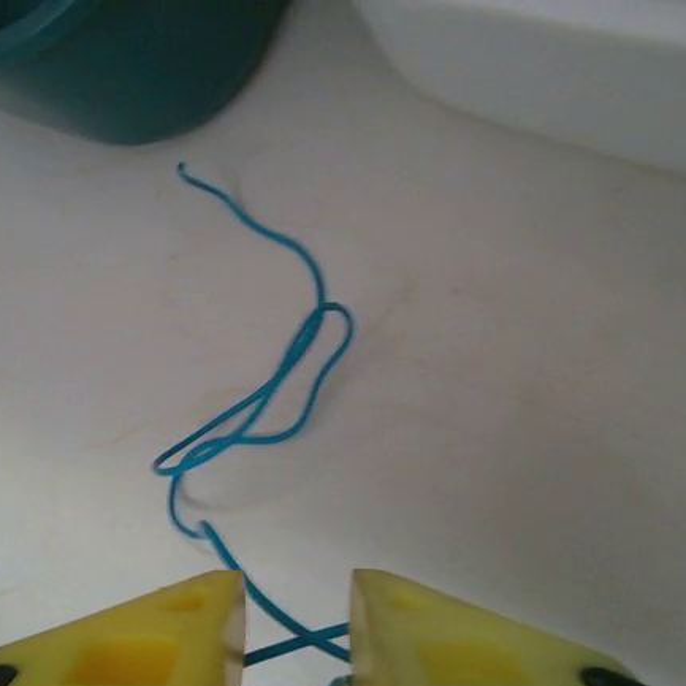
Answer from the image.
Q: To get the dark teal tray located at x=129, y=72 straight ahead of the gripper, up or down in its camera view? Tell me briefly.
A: Up from the camera's view.
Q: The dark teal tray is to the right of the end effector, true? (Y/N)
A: N
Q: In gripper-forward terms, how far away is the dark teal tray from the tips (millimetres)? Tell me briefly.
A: 94 millimetres forward.
